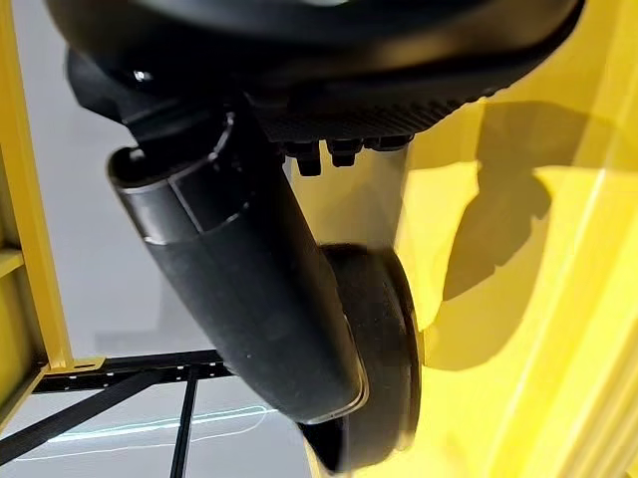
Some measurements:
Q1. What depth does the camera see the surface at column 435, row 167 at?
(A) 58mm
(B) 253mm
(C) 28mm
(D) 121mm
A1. D

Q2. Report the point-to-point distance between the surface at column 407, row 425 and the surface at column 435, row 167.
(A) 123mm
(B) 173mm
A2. A

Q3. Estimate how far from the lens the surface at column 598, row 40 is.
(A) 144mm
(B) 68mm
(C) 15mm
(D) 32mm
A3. B

